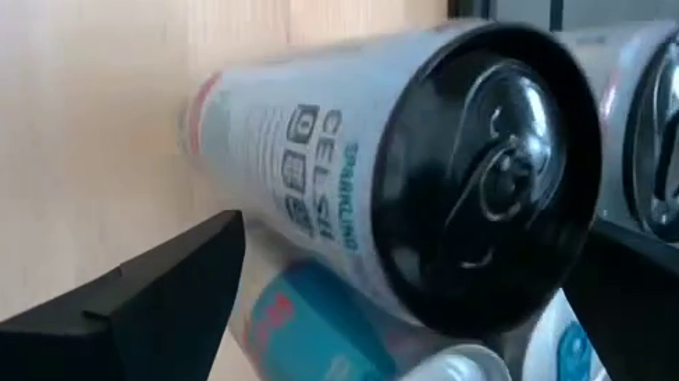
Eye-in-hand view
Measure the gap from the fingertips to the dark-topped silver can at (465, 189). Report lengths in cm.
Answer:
2.4
